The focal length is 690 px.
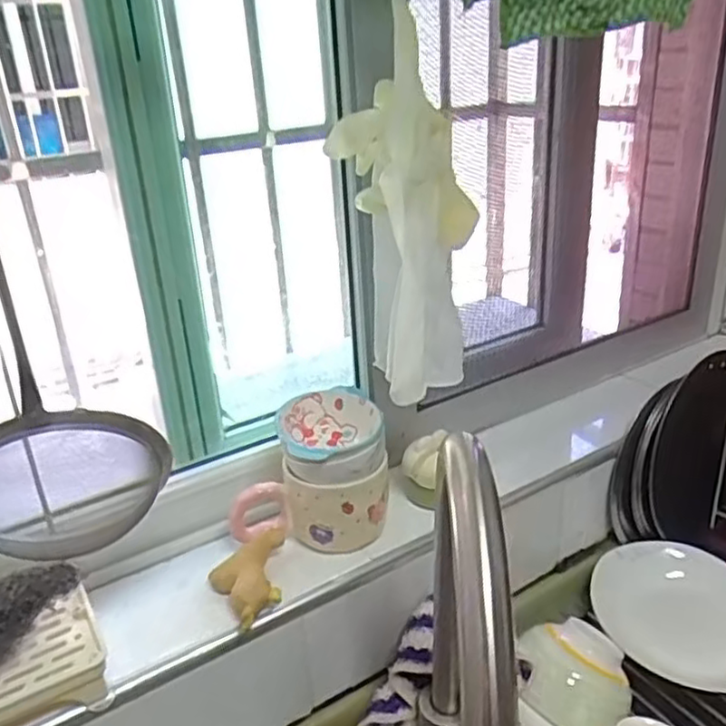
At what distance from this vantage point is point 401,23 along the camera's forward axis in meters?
0.468

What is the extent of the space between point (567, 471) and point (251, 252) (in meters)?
0.646

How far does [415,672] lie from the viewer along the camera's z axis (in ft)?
1.857

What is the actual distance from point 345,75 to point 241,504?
36.2 centimetres

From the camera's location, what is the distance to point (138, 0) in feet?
1.682

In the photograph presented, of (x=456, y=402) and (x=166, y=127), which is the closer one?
(x=166, y=127)

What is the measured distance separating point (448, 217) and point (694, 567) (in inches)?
19.86

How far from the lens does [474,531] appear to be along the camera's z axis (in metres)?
0.310

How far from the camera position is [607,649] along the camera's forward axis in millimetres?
591

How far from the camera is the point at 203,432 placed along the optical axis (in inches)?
25.68

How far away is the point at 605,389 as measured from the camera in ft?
2.822

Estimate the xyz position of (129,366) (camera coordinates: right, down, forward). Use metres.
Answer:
(-0.328, 0.005, 0.970)

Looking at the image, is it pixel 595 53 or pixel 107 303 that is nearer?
pixel 595 53

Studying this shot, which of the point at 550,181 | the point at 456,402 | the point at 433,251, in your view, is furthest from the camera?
the point at 550,181

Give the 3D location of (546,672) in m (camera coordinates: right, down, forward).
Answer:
(0.150, 0.255, 0.569)

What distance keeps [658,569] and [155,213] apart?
2.074 ft

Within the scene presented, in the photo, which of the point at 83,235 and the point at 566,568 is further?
the point at 83,235

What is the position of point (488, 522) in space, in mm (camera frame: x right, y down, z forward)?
(56, 71, 310)

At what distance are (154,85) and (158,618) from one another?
1.373 feet

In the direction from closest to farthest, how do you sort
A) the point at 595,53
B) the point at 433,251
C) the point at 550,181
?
1. the point at 433,251
2. the point at 595,53
3. the point at 550,181

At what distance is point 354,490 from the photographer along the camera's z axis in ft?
1.865

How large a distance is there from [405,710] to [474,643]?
0.315 meters

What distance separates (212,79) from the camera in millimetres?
1035
